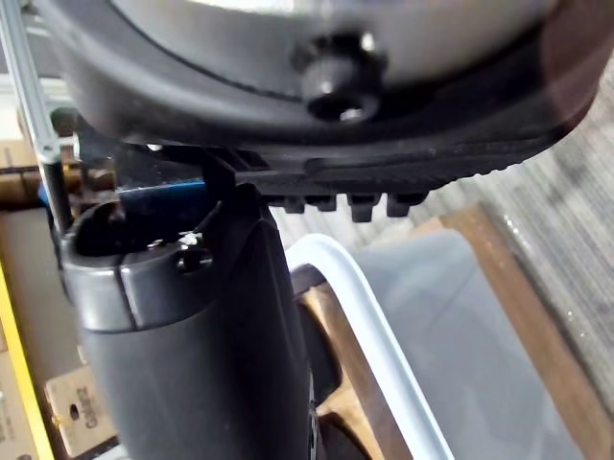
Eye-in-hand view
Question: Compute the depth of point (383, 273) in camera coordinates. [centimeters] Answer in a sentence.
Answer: Point (383, 273) lies at roughly 29.7 cm from the camera.

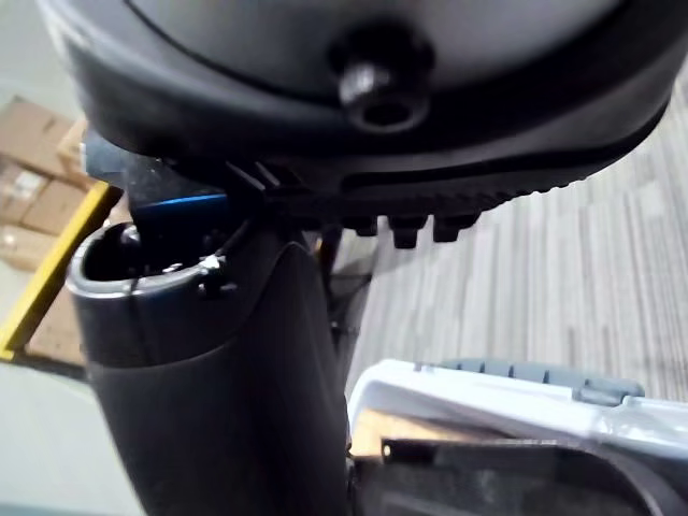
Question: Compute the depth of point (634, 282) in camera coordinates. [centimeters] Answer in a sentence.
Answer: Point (634, 282) lies at roughly 59.6 cm from the camera.

